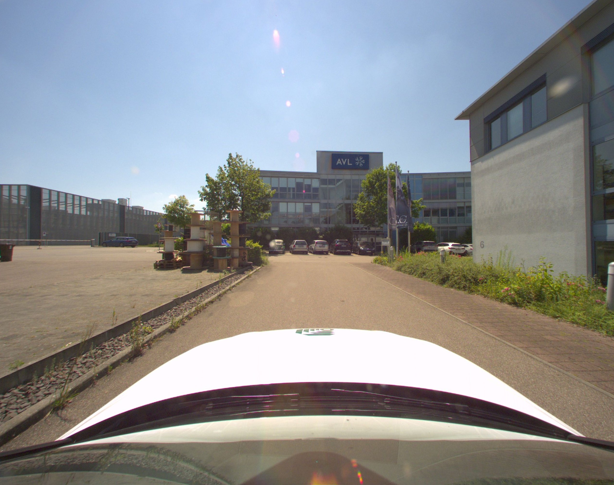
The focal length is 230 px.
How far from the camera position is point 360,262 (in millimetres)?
16811

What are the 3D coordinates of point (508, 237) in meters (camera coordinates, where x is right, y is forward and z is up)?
(9.72, 11.10, 0.22)

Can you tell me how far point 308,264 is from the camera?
14.8 m

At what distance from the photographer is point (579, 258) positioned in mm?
8071

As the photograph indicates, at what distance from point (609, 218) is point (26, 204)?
5899cm

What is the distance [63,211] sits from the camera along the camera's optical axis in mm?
40666

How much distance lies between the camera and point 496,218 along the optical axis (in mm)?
11746

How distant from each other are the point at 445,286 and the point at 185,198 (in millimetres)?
31682

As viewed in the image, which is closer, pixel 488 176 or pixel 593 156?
pixel 593 156

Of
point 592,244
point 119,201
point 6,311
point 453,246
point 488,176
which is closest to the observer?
point 6,311

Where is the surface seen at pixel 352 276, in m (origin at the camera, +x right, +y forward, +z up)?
(1.93, 9.75, -1.40)

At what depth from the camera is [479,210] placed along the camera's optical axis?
13.0m

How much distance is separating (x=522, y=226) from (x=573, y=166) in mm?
2919

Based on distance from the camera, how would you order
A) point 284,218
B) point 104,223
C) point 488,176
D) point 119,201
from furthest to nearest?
point 119,201 → point 104,223 → point 284,218 → point 488,176

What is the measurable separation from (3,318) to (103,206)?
58.3 m

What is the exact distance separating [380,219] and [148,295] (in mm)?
23266

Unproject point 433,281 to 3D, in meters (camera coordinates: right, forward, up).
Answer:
(4.57, 8.38, -1.39)

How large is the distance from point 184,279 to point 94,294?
2494 millimetres

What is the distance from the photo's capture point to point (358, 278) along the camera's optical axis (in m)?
9.31

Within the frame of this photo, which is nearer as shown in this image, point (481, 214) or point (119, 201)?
point (481, 214)

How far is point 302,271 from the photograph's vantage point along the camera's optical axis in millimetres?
11389

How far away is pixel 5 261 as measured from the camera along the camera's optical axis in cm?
1271

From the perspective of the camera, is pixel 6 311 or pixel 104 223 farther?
pixel 104 223
